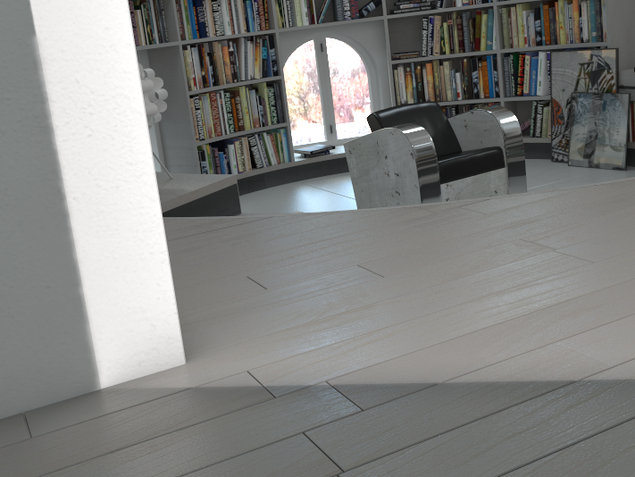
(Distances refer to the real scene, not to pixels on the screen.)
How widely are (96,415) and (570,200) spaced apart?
5.03 feet

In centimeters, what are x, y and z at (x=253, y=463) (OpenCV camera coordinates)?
(-9, 32, 115)

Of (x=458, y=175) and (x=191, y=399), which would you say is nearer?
(x=191, y=399)

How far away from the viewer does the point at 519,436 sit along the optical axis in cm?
113

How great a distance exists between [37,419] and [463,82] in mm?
5711

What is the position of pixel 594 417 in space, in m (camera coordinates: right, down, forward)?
(0.39, 0.25, 1.16)

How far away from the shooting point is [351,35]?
6.87 meters

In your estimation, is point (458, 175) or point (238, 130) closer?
point (458, 175)

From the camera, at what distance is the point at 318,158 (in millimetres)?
6723

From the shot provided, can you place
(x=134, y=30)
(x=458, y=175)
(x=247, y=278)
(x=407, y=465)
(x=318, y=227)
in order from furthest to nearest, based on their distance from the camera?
(x=134, y=30), (x=458, y=175), (x=318, y=227), (x=247, y=278), (x=407, y=465)

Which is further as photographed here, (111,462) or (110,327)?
(110,327)

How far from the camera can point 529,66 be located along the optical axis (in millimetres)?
6241

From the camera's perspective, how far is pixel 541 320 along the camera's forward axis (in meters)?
1.51

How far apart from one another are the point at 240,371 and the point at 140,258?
0.27m

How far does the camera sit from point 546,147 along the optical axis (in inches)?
249

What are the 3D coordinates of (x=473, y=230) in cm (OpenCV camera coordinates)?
(42, -2, 215)

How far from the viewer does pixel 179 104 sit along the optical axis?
5.94 m

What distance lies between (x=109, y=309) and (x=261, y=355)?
0.96 ft

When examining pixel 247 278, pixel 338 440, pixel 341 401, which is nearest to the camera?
pixel 338 440

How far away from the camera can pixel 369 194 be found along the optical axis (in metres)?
4.83

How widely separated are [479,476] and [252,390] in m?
0.45

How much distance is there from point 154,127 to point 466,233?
4393 mm

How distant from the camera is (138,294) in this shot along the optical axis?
1445 millimetres
